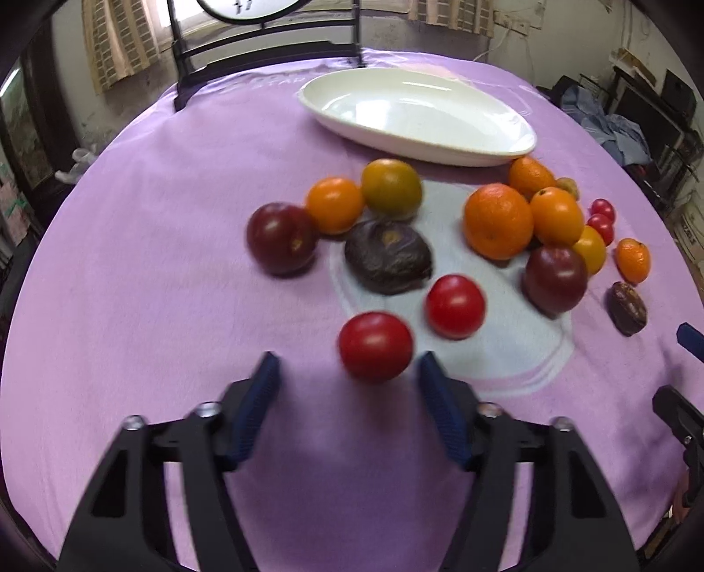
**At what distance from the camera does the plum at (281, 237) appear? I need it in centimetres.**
Maybe 12.7 centimetres.

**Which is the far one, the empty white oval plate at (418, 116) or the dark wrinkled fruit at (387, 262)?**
My answer is the empty white oval plate.

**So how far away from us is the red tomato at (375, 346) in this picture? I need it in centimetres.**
Close to 10.1 centimetres.

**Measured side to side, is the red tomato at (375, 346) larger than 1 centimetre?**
Yes

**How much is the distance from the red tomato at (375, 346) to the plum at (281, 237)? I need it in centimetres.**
Approximately 6.8 centimetres.

